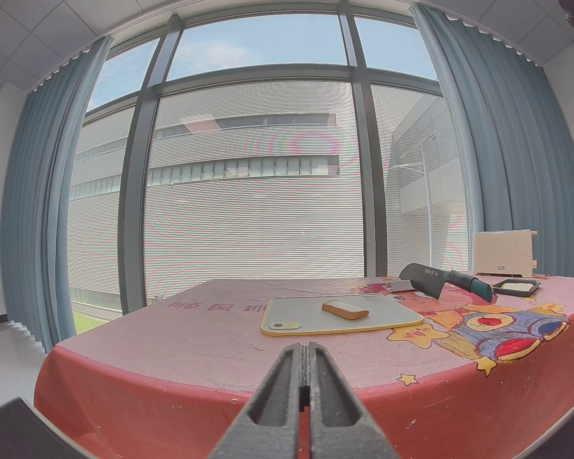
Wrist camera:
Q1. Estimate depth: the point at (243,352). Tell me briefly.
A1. Along the camera's viewing axis, the point at (243,352) is 21.7 cm out.

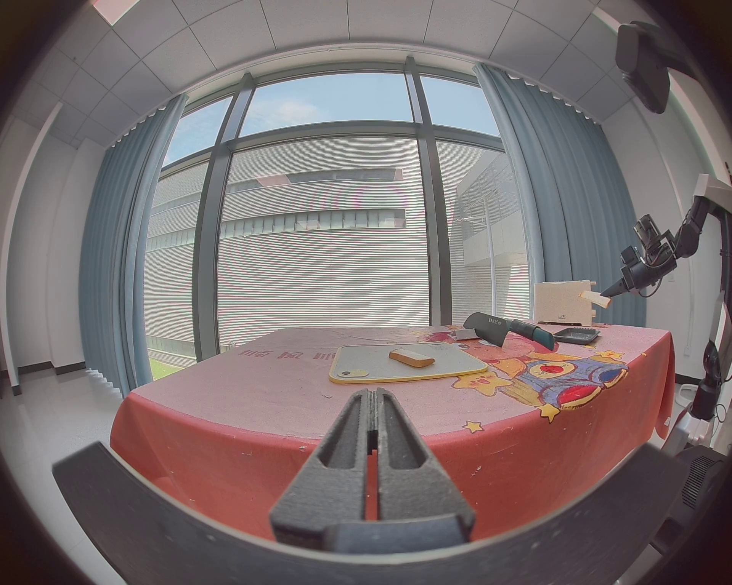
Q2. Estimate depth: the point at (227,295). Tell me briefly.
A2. Along the camera's viewing axis, the point at (227,295) is 117.2 cm out.

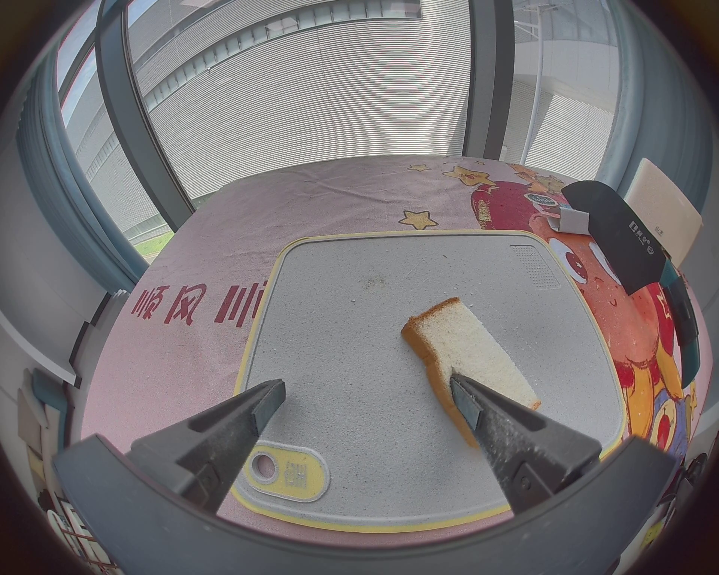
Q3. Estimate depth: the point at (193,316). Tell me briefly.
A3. Along the camera's viewing axis, the point at (193,316) is 14.0 cm out.

